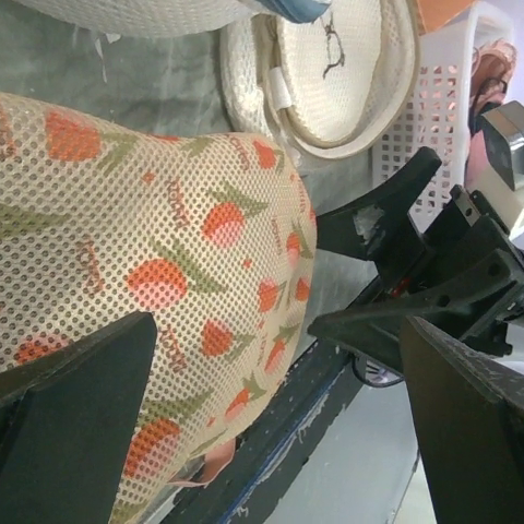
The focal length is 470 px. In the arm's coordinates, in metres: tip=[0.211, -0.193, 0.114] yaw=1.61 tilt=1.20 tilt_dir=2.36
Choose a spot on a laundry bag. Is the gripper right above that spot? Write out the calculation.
Laundry bag: at (34, 221)
Going straight down, the gripper lands at: (125, 292)
Gap right in the picture ≈ -0.033 m
Gap up in the picture ≈ 0.030 m
Picture right, in the arm's axes = (cos(yaw), sin(yaw)) = (cos(1.61), sin(1.61)) = (-0.039, 0.999)
Picture up, in the arm's axes = (-sin(yaw), cos(yaw)) = (-0.999, -0.039)
Move = gap right * picture right + gap up * picture up = -0.033 * (-0.039, 0.999) + 0.030 * (-0.999, -0.039) = (-0.029, -0.034) m
Target = tip + move = (0.211, -0.193) + (-0.029, -0.034) = (0.182, -0.227) m
Length of the move = sqrt((-0.029)^2 + (-0.034)^2) = 0.045 m
Lined up (within 0.02 m)? 0.045 >= 0.02, so no
